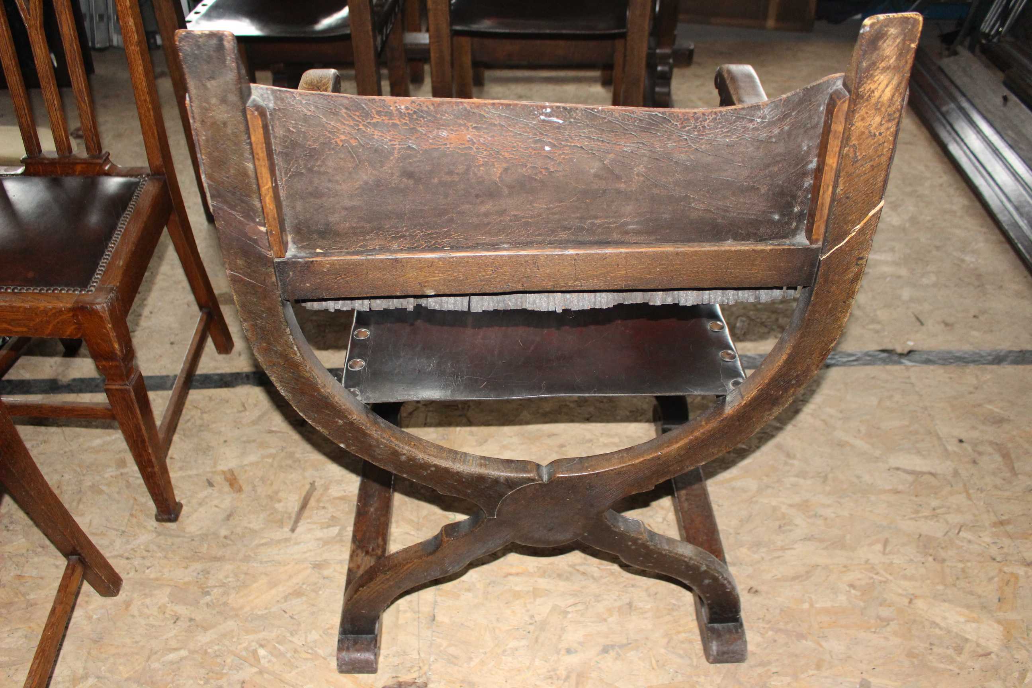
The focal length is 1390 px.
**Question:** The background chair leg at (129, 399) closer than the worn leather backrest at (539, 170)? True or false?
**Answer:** false

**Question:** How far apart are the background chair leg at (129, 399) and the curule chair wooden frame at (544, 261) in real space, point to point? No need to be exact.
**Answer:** 0.8 m

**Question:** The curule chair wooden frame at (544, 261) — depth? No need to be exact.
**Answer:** 1.4 m

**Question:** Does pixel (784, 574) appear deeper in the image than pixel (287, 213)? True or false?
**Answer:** true

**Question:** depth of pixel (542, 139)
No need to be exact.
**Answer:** 1.3 m

